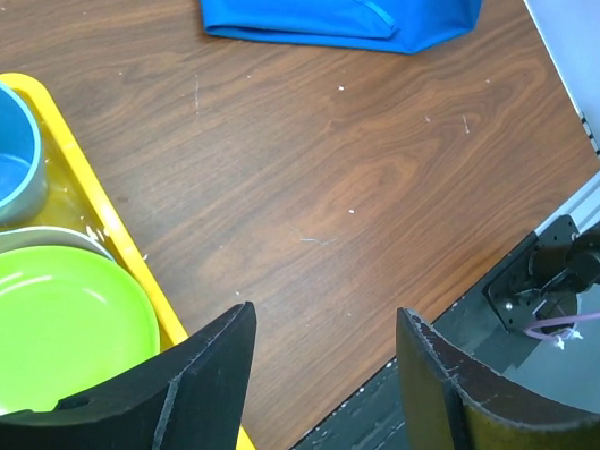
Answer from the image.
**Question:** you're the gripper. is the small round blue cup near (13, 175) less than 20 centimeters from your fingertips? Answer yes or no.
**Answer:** no

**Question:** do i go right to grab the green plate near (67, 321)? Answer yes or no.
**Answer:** no

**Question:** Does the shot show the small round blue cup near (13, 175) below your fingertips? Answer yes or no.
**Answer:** No.

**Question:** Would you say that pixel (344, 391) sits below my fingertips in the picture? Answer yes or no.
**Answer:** Yes.

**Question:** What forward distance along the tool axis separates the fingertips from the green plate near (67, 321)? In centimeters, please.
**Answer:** About 8 centimeters, forward only.

